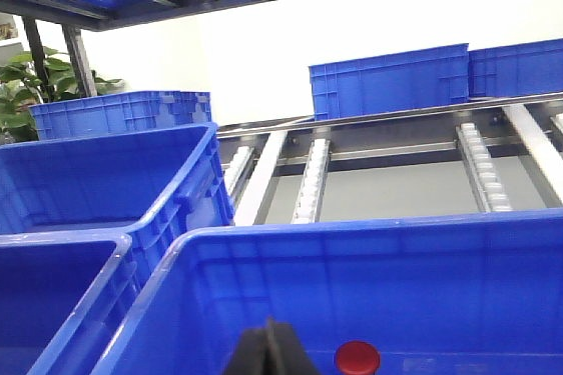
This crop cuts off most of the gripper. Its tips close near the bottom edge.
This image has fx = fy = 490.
### How far ahead, along the approach direction, is the red button seen at column 357, row 359 from the gripper fingers, in inches? Format: JSON
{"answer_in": 10.3}

### teleop check: sideways distance from claw to the red button seen at column 357, row 359, in inches? Format: JSON Positive means right.
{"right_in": 3.2}

